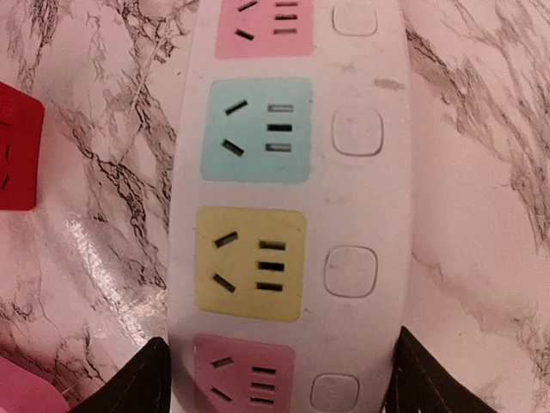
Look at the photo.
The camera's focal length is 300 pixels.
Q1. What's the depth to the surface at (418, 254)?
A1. It's about 4.8 in away.

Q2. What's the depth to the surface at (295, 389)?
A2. It's about 3.1 in away.

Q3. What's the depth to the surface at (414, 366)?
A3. It's about 2.6 in away.

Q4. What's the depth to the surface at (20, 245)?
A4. It's about 4.8 in away.

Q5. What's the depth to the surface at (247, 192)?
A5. It's about 3.2 in away.

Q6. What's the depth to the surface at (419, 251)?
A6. It's about 4.8 in away.

